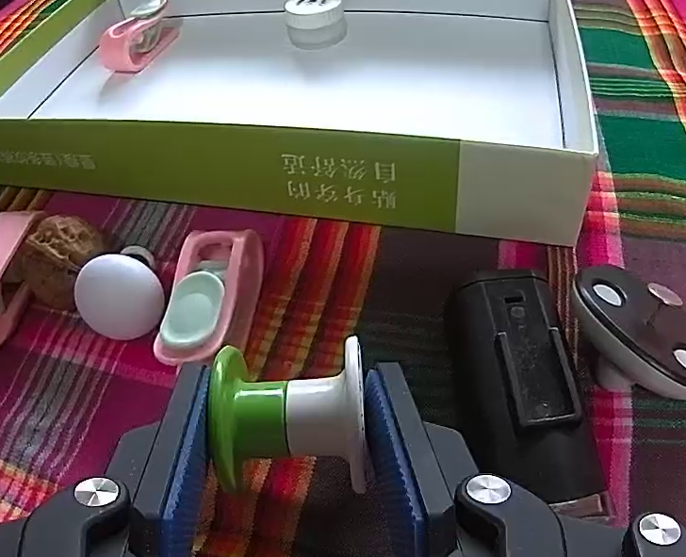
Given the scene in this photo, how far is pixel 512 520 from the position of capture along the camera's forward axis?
0.241ft

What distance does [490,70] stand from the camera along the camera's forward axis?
22.5 cm

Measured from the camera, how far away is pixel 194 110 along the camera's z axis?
229 millimetres

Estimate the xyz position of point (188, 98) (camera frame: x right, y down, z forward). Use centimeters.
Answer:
(-6.6, -7.7, 23.5)

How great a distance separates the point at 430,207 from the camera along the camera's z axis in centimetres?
16.6

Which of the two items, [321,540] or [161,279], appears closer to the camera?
[321,540]

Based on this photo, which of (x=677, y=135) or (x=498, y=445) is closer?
(x=498, y=445)

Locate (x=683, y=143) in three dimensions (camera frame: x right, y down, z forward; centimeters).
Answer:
(13.1, -4.8, 19.0)

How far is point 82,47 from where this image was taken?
0.268m

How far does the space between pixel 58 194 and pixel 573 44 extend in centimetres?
20.0

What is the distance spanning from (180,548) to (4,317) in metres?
0.120

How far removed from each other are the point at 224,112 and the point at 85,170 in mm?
64

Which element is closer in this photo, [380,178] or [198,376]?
[198,376]

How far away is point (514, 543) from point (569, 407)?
0.167 ft

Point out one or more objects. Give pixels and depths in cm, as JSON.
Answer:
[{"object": "white round cap", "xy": [314, 21], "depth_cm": 23.8}, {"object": "black block", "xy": [524, 386], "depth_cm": 11.8}, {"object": "white ball", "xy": [118, 297], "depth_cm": 14.8}, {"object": "green box tray", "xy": [269, 179], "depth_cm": 17.1}, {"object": "pink clip", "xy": [137, 38], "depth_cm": 25.0}, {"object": "grey three-dot disc", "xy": [646, 330], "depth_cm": 12.3}]

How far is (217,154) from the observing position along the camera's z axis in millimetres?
168

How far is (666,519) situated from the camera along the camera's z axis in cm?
7.2

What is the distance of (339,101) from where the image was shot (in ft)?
0.725
